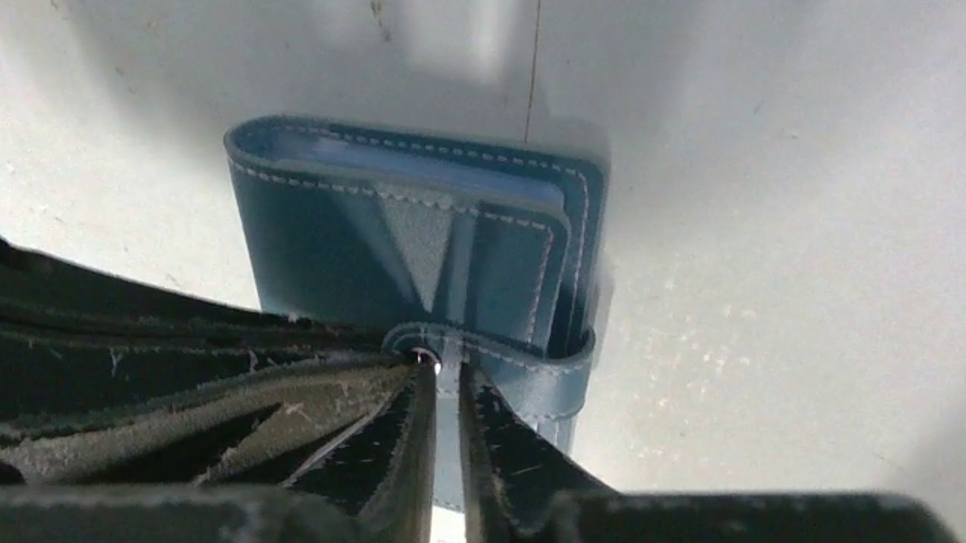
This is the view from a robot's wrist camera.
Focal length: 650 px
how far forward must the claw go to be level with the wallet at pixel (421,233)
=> 1.0 cm
